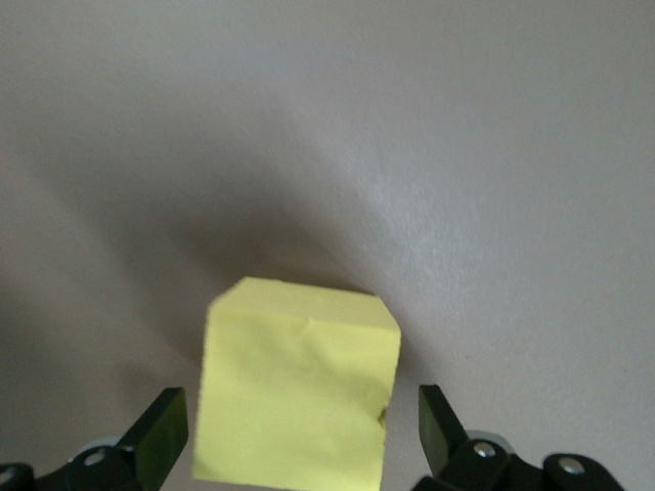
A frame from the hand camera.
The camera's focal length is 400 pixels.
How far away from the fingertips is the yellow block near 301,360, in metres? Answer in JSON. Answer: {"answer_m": 0.050}
